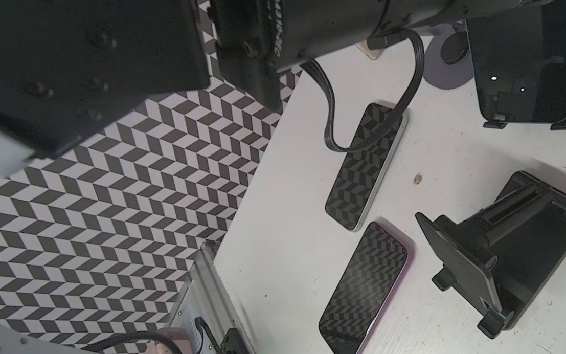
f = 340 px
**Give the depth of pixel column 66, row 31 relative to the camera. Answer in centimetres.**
11.5 cm.

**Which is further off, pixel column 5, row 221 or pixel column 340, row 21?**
Pixel column 5, row 221.

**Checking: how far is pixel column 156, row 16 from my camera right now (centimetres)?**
11.7 cm.

